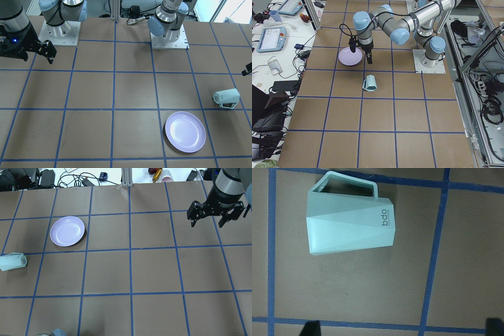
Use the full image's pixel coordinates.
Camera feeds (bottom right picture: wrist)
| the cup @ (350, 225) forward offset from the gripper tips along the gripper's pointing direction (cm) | 17 |
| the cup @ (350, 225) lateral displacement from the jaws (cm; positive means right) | -5 |
